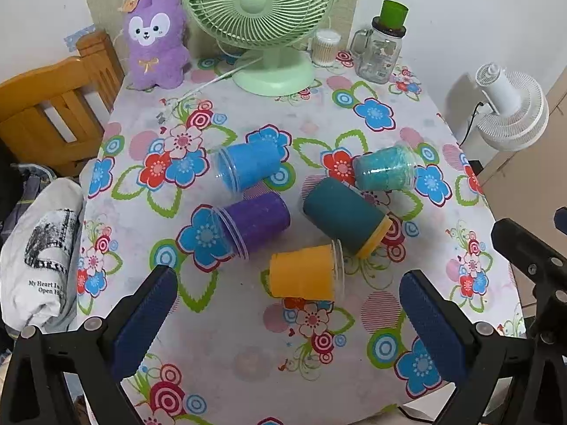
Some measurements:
With one ping from a sonar on the camera, would it pick up the echo off the cotton-swab jar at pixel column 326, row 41 before the one off the blue cup at pixel column 244, row 164?

no

In standard image coordinates, where y grows downward, which of the purple cup at pixel column 248, row 224 or the cotton-swab jar has the larger y value?

the purple cup

With focus locked on the blue cup at pixel column 244, row 164, does the cotton-swab jar sit in front of the focus or behind the focus?

behind the focus

